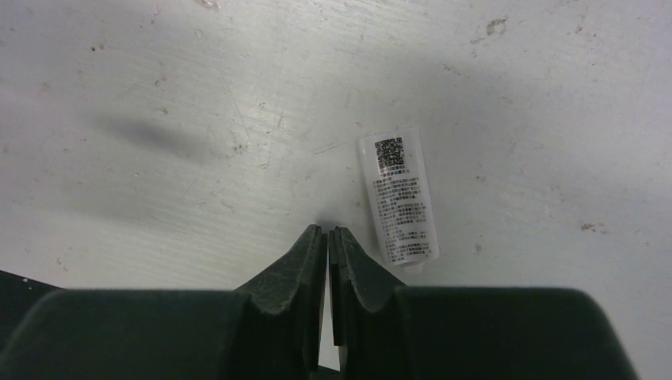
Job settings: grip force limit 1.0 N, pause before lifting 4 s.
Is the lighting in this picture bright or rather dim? The lighting is rather dim, with soft shadows and a dull, greyish look.
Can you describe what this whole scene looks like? A scuffed, pale surface with scratches and small dark marks fills most of the view. A small whitish rectangular item with a dark square code and lines of print lies on it, to the right of centre. Two dark gripper fingers reach in from the bottom edge, with their tips close together.
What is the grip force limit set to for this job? The grip force limit is set to 1.0 N.
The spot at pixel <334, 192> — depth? 14.6 centimeters.
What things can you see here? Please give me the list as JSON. ["pale scuffed surface", "small whitish rectangular item with printed code and text", "two dark gripper fingers"]
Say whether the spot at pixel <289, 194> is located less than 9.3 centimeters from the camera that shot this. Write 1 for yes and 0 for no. 0
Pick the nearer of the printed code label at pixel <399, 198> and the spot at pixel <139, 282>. The printed code label at pixel <399, 198>.
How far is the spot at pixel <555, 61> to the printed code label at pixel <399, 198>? 7.4 centimeters.
